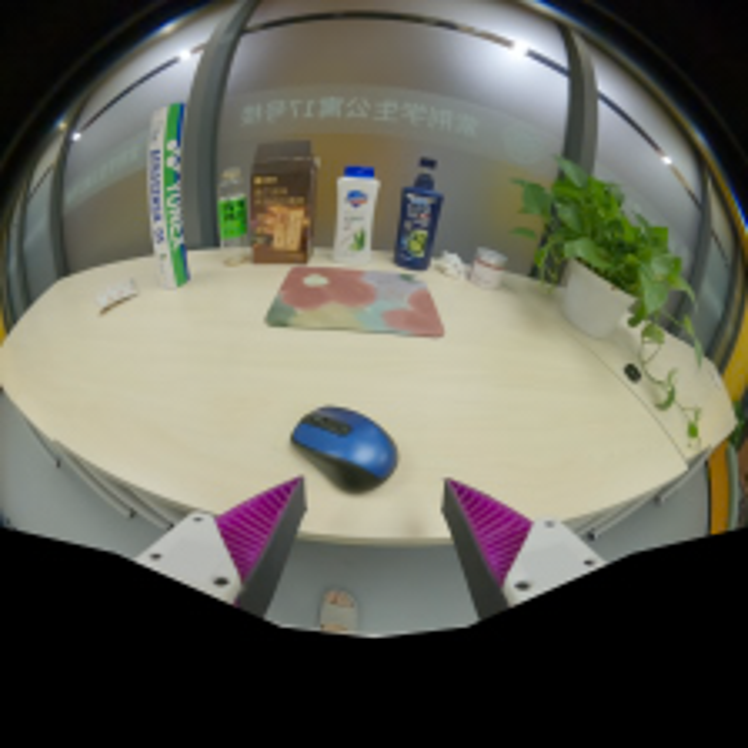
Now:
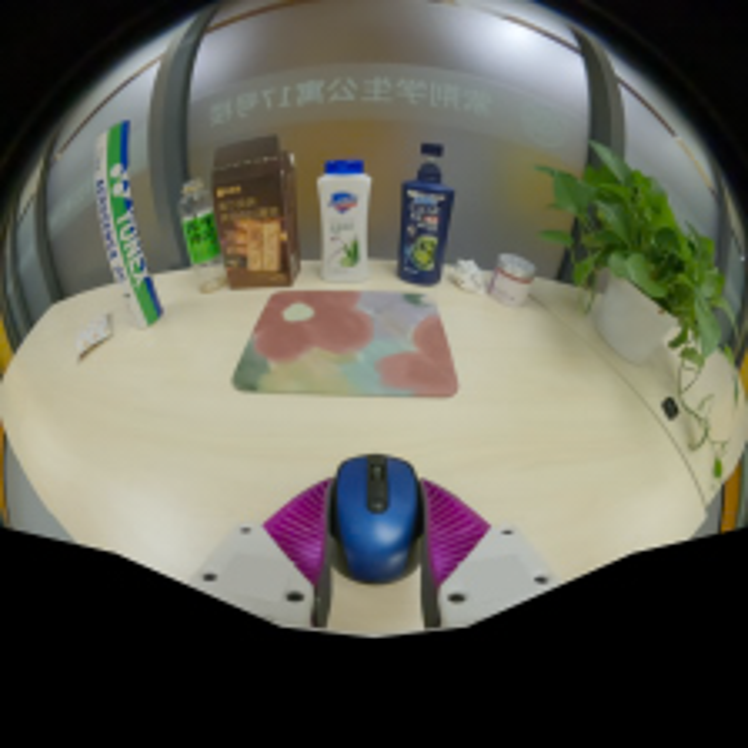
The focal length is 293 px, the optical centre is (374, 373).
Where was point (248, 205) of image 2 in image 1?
[281, 193]
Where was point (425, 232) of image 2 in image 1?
[419, 226]
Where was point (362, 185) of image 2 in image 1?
[372, 187]
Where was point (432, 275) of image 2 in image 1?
[422, 262]
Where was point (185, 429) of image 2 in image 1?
[222, 351]
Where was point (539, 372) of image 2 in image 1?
[508, 331]
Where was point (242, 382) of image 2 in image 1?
[274, 320]
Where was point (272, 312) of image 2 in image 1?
[293, 279]
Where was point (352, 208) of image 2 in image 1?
[363, 204]
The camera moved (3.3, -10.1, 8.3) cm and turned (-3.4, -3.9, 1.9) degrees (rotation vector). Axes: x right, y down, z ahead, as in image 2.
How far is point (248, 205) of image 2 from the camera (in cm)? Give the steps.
Match in image 1: (281, 193)
Lens distortion: too large to triangulate
Estimated depth ≈ 34.9 cm
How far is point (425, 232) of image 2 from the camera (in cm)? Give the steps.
Match in image 1: (419, 226)
Lens distortion: too large to triangulate
Estimated depth ≈ 39.9 cm
